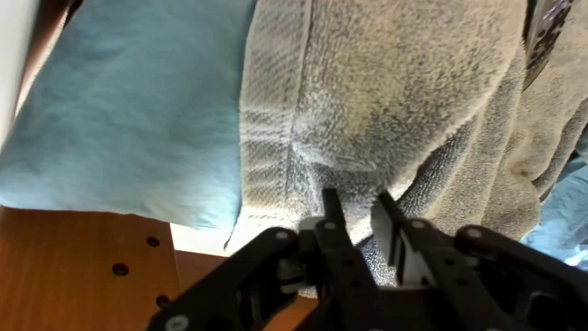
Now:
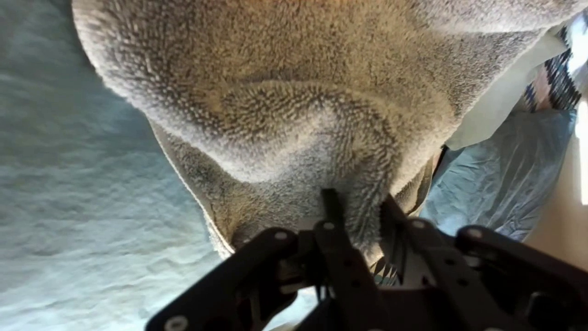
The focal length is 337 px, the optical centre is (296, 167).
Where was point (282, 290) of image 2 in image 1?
on the gripper
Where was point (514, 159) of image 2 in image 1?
out of view
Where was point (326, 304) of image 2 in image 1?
on the gripper
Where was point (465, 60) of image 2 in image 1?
out of view
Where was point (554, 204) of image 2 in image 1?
out of view
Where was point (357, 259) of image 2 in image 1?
on the gripper
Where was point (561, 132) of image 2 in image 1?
out of view
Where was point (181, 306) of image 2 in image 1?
on the gripper
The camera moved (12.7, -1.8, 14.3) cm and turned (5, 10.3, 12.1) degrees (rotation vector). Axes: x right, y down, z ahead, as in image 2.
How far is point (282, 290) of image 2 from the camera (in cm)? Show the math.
Same point in image 1: it moves with the camera, so can't triangulate
Depth by eye ≈ 12.0 cm
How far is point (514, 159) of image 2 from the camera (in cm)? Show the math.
Same point in image 1: out of view, so can't triangulate
Depth by eye ≈ 69.0 cm
